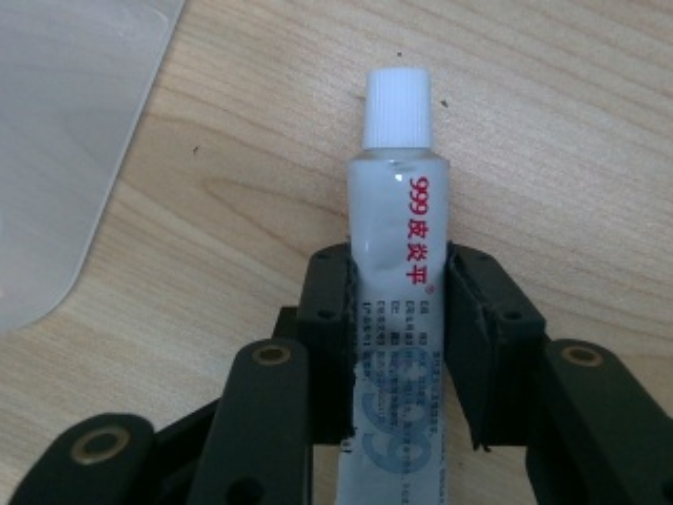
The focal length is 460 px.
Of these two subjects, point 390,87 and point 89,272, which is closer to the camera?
point 390,87

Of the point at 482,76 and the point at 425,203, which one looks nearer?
the point at 425,203

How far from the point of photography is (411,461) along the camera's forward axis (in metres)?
0.09

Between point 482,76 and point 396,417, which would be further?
point 482,76

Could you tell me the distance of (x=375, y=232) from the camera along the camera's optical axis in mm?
83

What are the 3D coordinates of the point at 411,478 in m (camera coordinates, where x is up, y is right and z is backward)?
(-0.043, 0.014, -0.087)

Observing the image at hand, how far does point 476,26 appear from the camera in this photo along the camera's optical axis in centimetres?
10.6

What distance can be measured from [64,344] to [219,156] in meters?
0.07

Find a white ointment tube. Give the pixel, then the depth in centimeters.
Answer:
(400, 200), 8.1 centimeters

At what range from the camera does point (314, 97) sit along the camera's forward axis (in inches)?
4.38

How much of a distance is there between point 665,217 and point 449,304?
63mm

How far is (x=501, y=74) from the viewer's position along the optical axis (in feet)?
0.35

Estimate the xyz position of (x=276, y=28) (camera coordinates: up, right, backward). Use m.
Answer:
(0.054, -0.014, -0.110)

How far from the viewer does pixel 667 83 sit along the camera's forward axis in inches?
4.06

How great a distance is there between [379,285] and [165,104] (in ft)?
0.24

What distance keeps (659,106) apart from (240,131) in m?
0.10

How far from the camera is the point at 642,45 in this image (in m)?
0.10

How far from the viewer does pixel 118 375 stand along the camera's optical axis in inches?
4.84
